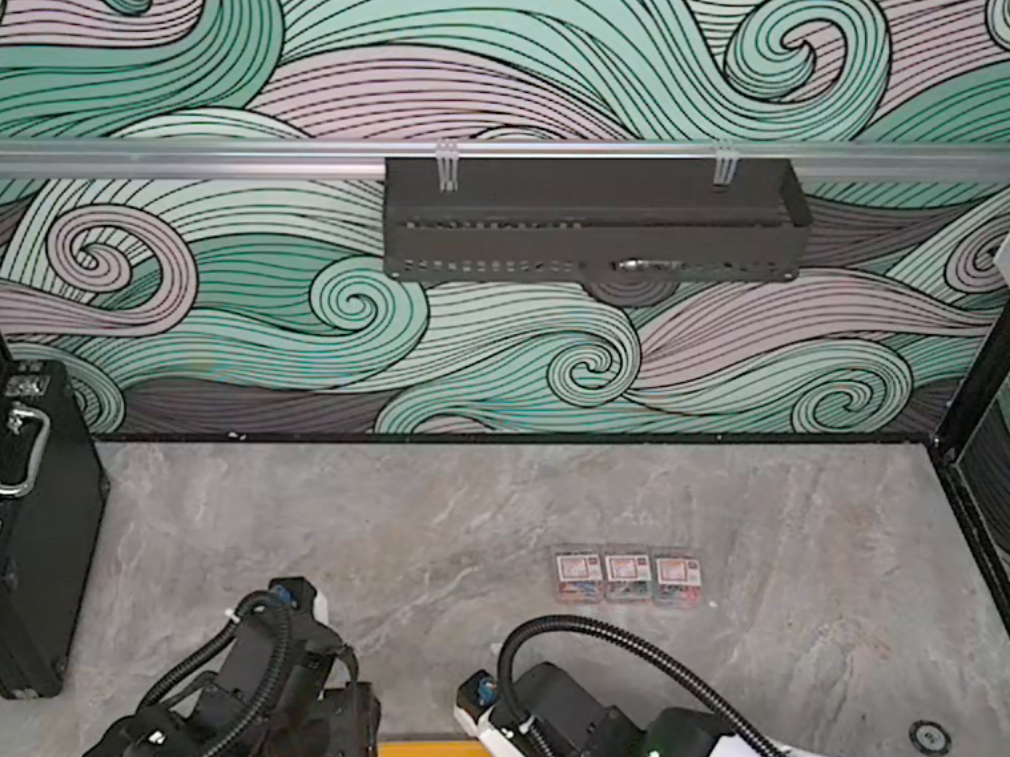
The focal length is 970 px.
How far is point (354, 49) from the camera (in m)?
0.91
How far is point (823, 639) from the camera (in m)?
1.05
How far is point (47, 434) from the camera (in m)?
0.94
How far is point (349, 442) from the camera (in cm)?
123.8
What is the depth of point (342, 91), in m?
0.95
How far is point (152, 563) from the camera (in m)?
1.11
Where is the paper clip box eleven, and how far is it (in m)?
(578, 575), 1.067 m
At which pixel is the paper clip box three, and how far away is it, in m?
(628, 576), 1.074 m
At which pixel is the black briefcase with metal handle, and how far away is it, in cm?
(13, 566), 86.6 cm
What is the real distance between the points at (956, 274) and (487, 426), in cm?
57.6
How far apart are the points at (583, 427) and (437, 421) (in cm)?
19.2
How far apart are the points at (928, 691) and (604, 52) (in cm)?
71.7
